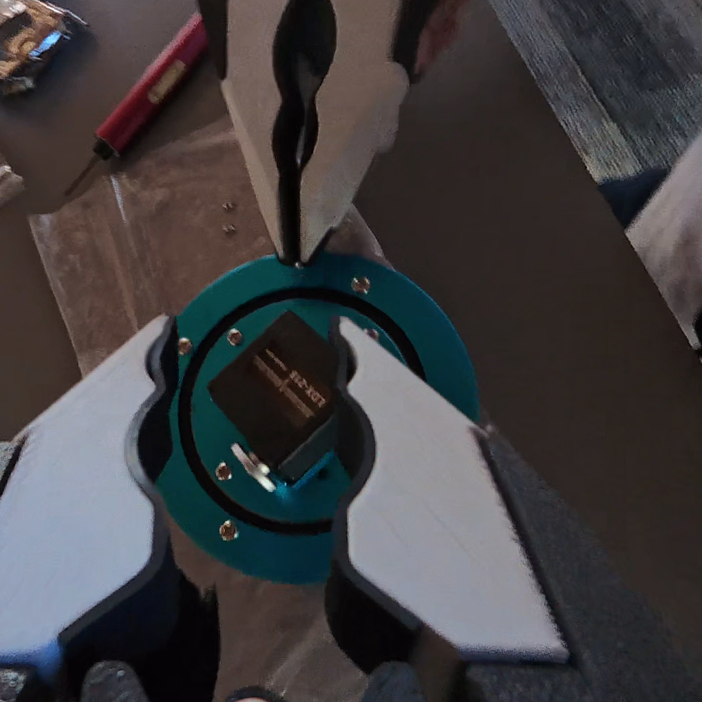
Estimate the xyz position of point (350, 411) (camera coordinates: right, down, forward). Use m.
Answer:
(-0.001, 0.012, 0.104)

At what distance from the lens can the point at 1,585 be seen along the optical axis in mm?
61

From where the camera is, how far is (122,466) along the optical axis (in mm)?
81

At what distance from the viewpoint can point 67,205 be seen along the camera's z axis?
320 millimetres

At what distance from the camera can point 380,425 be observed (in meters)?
0.098

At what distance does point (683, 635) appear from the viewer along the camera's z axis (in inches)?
9.30

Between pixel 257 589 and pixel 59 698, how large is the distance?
0.659 feet

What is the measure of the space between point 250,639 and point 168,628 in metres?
0.190

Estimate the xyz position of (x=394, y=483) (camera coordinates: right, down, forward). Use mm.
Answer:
(6, 21, 86)

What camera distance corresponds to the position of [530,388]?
0.271 metres

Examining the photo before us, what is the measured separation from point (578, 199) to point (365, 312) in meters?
0.153

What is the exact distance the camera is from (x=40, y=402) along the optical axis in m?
0.280

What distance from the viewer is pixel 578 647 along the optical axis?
6.6 cm

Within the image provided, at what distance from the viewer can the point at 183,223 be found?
310 mm

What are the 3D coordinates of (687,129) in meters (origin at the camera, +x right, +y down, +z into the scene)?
(0.605, -0.404, 1.172)
